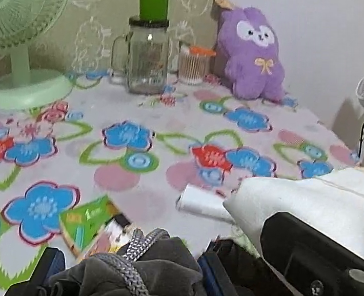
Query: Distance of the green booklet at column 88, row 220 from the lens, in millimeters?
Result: 273 mm
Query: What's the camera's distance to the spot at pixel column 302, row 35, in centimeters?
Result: 76.3 cm
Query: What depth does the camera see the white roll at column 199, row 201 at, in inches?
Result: 13.0 in
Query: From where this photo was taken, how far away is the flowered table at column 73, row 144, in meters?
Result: 0.419 m
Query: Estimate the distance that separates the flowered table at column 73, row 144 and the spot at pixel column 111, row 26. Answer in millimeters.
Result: 345 mm
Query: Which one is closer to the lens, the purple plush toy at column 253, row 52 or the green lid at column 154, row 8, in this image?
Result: the green lid
